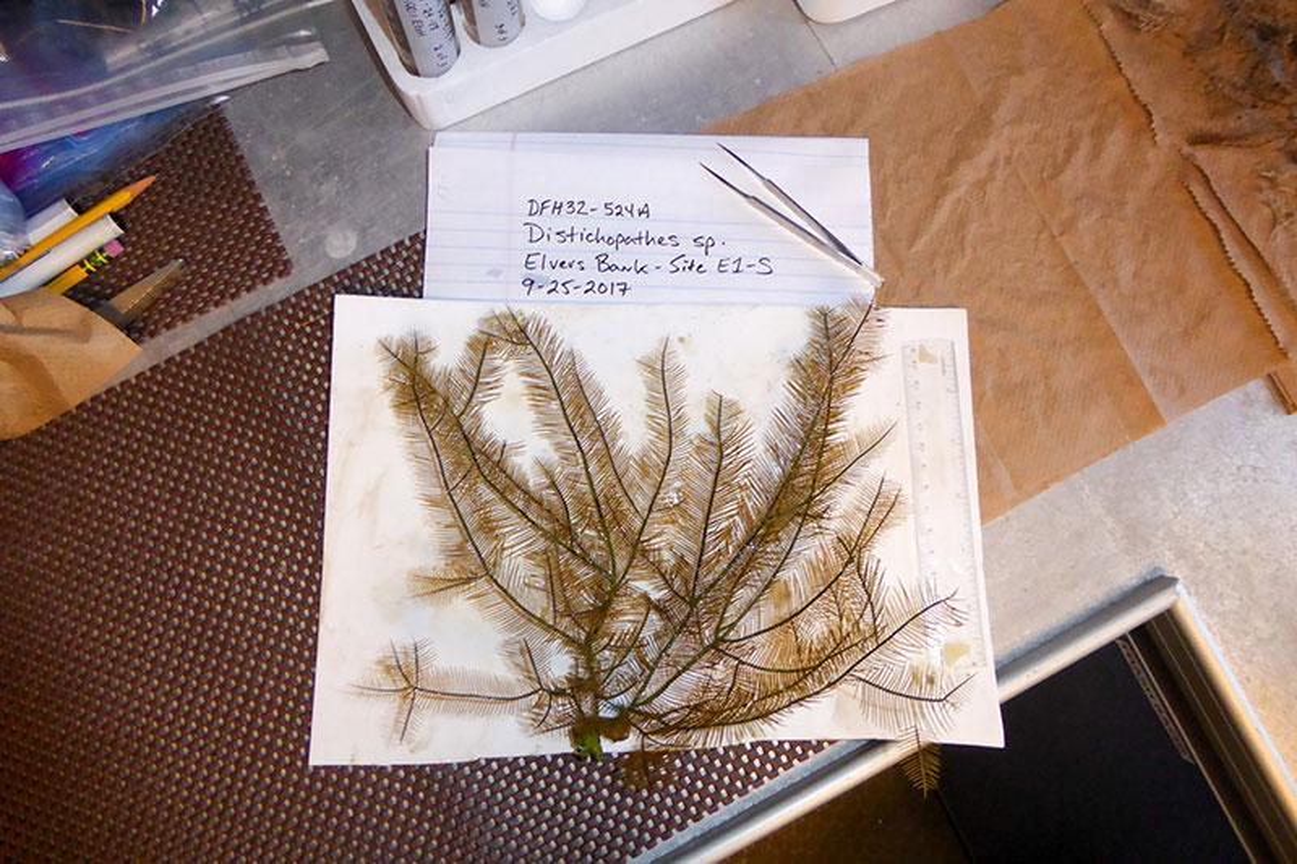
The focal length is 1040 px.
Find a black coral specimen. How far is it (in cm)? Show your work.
Location: (659, 543)
Edges: (425, 490), (955, 611)
Size in the image = sqrt((955 - 425)**2 + (611 - 490)**2) = 544 px
Physical size ~ 24.9 cm
Distance from the camera = focal length * physical size / size in the image = 1040 * 24.9 / 544 = 47.6 cm
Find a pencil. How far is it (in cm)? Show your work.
Location: (85, 268)
Edges: (47, 290), (120, 243)
Size in the image = sqrt((120 - 47)**2 + (290 - 243)**2) = 87 px
Physical size ~ 4.1 cm
Distance from the camera = focal length * physical size / size in the image = 1040 * 4.1 / 87 = 49.0 cm
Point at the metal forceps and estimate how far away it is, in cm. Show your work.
Location: (796, 227)
Edges: (699, 162), (881, 284)
Size in the image = sqrt((881 - 699)**2 + (284 - 162)**2) = 219 px
Physical size ~ 10.6 cm
Distance from the camera = focal length * physical size / size in the image = 1040 * 10.6 / 219 = 50.3 cm
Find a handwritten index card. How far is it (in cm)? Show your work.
Location: (637, 221)
Edges: (430, 218), (871, 224)
Size in the image = sqrt((871 - 430)**2 + (224 - 218)**2) = 441 px
Physical size ~ 21.7 cm
Distance from the camera = focal length * physical size / size in the image = 1040 * 21.7 / 441 = 51.2 cm
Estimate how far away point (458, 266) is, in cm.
50.5
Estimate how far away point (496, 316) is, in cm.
49.7
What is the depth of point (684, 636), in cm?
46.8
